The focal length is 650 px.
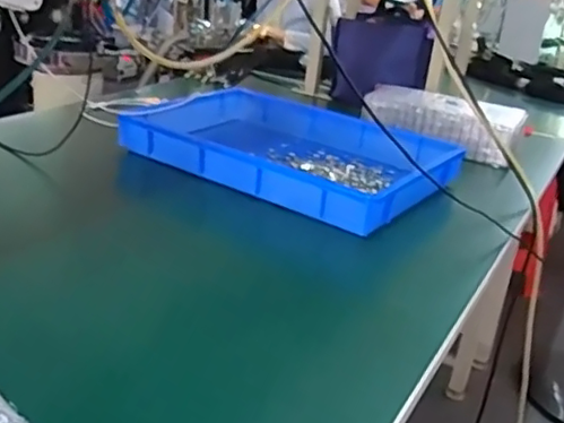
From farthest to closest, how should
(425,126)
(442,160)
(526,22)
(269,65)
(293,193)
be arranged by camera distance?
(526,22), (269,65), (425,126), (442,160), (293,193)

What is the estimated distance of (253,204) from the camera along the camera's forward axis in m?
1.069

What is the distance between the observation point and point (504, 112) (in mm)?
1339

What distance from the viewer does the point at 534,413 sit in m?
1.657

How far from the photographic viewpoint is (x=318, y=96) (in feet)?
5.491

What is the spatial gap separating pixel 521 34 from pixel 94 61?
1463 mm

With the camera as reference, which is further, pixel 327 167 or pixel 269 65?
pixel 269 65

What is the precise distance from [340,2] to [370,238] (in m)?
0.834

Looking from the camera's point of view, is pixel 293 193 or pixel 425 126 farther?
pixel 425 126

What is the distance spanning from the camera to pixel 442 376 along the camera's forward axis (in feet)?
5.677

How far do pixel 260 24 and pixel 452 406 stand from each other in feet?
4.338

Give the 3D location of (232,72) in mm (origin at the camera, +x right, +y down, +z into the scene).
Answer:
(-136, -377, 1776)

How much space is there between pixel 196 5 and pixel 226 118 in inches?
31.98

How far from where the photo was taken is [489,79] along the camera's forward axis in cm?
215.9

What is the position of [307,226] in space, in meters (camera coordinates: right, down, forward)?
(0.041, 0.024, 1.031)

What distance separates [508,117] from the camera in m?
1.327

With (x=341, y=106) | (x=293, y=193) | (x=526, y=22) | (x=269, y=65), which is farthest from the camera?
(x=526, y=22)

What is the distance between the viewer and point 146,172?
3.855 ft

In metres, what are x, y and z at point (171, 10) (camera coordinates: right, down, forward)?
(-0.353, -0.640, 2.077)

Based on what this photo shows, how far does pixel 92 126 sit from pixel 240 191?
528 mm

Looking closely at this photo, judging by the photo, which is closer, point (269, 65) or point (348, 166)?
point (348, 166)

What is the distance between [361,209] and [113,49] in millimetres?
1150

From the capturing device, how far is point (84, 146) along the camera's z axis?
4.715 ft
